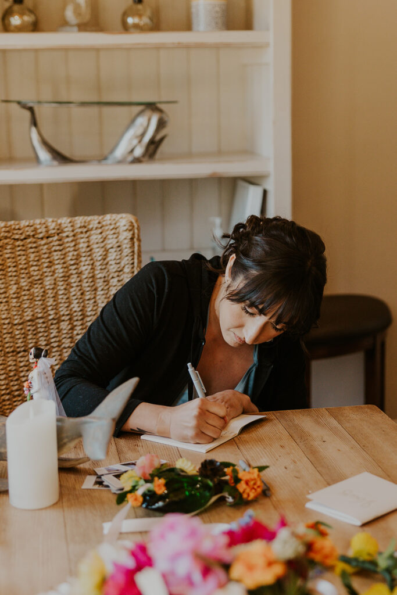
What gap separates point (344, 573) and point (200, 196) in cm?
203

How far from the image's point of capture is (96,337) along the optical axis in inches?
60.4

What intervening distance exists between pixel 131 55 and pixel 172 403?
1418 mm

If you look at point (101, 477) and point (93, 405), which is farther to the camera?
point (93, 405)

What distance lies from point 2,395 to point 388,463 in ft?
3.63

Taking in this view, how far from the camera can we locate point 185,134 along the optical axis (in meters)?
2.57

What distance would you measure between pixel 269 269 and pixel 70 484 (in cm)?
58

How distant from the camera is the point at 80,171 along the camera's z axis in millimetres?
2172

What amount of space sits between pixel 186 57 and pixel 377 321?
3.95 ft

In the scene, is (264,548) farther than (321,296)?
No

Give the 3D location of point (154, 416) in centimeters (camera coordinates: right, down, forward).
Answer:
(-8, 23, 131)

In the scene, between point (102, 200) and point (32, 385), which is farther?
point (102, 200)

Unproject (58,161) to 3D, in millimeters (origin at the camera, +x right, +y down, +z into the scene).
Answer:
(-460, -448, 2234)

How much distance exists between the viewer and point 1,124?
96.0 inches

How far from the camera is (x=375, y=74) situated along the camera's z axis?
8.72 feet

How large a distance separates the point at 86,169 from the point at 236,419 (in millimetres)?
1134

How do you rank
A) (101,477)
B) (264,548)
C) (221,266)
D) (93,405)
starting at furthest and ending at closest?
(221,266)
(93,405)
(101,477)
(264,548)

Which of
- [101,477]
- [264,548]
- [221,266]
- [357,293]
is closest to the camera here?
[264,548]

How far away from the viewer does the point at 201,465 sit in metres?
1.07

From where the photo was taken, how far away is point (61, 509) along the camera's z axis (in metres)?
1.02

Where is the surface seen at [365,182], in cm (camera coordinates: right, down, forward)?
(68, -47, 275)

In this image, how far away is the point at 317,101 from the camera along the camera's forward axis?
2635mm

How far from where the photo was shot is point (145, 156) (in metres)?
2.25
